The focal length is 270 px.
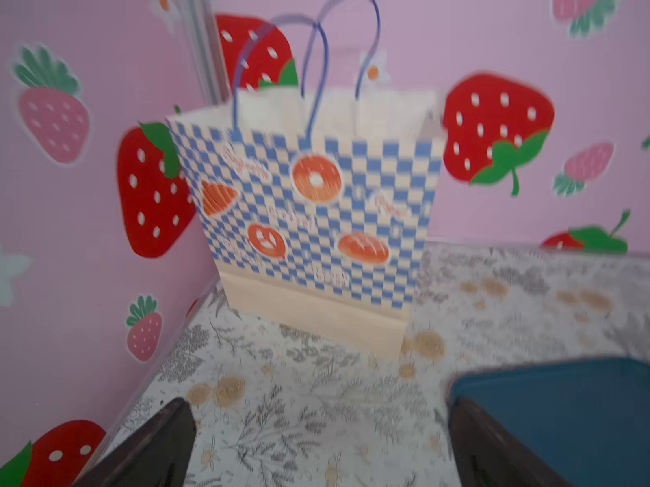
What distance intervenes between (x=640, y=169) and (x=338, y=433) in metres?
0.589

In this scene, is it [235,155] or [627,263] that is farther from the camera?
[627,263]

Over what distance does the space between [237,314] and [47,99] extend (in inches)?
12.88

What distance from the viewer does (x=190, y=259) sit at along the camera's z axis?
476 mm

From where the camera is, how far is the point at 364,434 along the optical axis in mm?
306

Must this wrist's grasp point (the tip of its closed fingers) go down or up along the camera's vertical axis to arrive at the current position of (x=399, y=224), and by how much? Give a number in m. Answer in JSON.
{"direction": "up", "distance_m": 0.069}

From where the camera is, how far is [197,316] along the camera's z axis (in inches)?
17.76

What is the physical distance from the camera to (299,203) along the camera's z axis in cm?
28.4

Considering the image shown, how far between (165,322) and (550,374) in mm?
549

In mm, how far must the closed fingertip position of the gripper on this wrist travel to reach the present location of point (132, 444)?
56

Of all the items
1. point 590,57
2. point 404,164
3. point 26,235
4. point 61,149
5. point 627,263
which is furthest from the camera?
point 627,263

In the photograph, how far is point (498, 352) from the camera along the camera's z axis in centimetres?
37.4

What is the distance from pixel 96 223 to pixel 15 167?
84mm

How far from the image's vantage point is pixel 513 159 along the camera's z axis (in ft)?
1.542

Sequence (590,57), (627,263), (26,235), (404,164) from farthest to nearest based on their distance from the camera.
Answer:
(627,263), (590,57), (26,235), (404,164)

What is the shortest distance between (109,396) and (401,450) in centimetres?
36.7

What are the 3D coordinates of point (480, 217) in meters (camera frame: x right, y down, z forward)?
(0.304, -0.046, 0.535)

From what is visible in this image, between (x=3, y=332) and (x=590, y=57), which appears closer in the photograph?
(x=3, y=332)

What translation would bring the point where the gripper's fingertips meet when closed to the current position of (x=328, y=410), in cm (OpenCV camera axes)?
(0.3, 13.9, 23.6)

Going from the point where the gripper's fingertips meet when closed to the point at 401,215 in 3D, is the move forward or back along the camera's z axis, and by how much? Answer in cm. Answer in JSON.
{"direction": "forward", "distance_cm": 15.6}

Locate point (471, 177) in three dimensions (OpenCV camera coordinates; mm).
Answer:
(268, -113, 502)

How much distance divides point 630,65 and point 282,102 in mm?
480

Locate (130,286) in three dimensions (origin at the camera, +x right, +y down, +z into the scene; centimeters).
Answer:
(-26.2, 5.5, 36.6)

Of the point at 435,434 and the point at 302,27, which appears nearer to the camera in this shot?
the point at 435,434

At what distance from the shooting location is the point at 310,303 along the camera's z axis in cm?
37.7

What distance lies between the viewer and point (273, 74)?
493 millimetres

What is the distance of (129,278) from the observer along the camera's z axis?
0.363 m
